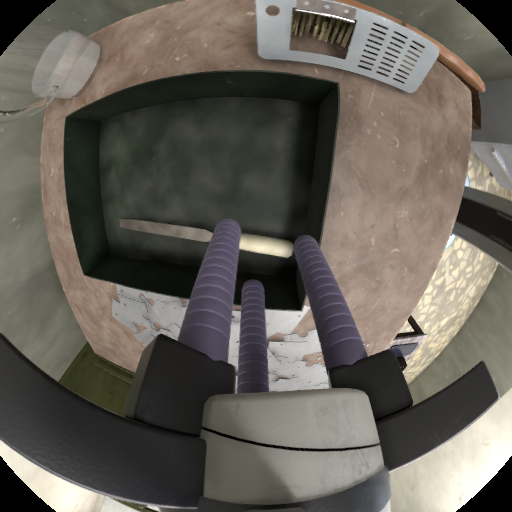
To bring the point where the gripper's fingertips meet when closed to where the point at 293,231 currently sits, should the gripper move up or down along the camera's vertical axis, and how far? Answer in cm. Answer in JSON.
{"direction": "up", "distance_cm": 2.6}

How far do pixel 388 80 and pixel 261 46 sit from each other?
6.02 inches

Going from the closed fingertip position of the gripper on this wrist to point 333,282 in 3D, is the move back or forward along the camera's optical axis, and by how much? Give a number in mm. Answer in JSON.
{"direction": "back", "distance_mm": 53}

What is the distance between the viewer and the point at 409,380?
1.76m

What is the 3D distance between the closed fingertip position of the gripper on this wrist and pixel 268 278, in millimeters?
114

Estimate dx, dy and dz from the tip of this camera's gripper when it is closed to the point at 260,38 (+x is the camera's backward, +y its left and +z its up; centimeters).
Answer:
(3.1, 0.0, 22.0)

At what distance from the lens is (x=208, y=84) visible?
0.423 ft

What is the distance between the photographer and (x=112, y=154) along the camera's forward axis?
0.640 ft

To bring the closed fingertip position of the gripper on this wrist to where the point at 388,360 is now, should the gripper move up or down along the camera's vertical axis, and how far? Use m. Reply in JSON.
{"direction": "down", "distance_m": 0.038}

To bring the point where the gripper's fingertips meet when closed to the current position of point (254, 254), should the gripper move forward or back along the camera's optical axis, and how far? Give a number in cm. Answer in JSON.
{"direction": "forward", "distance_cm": 10.5}

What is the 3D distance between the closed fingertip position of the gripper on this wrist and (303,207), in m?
0.10

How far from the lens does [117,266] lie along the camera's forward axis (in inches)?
9.32

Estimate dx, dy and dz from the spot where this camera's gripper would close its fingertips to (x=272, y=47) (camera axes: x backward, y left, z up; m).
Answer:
(0.020, -0.013, 0.217)

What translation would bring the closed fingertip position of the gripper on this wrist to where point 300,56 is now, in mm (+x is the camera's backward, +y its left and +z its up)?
(12, -44, 214)

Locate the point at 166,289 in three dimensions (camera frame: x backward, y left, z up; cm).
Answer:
(-20.8, 10.4, -3.9)

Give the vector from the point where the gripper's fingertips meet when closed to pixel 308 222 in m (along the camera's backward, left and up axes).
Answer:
(-0.068, -0.054, 0.034)

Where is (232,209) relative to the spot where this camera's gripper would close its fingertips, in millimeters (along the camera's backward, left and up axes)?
(-82, 32, 52)

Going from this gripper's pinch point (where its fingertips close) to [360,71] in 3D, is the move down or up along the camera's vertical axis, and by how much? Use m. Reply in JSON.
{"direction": "up", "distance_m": 0.209}
